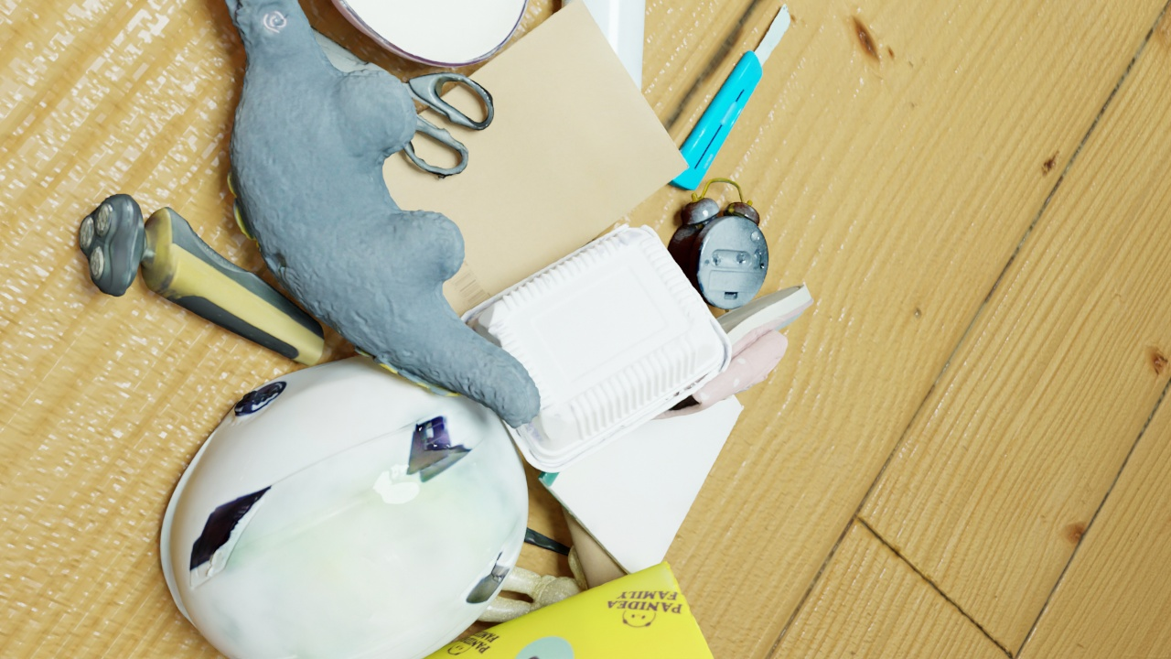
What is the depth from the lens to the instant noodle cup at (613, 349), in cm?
59.3
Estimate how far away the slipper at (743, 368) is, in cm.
72.1
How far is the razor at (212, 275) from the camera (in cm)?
55.0
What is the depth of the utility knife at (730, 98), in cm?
75.5
